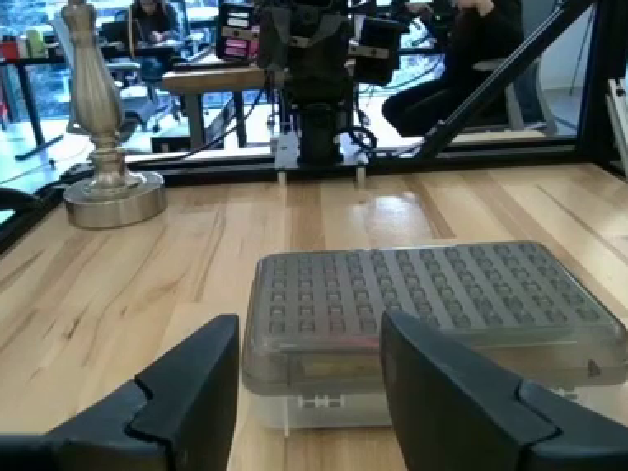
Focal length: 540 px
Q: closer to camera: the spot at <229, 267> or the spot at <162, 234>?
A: the spot at <229, 267>
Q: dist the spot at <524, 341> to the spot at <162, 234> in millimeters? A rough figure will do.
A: 419 mm
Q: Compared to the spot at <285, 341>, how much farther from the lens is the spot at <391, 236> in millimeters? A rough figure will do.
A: 265 mm
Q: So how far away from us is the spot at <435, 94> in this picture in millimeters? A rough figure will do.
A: 1959 mm
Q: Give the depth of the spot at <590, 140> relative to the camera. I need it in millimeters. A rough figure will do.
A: 739 mm
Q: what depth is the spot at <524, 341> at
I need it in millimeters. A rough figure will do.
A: 293 mm
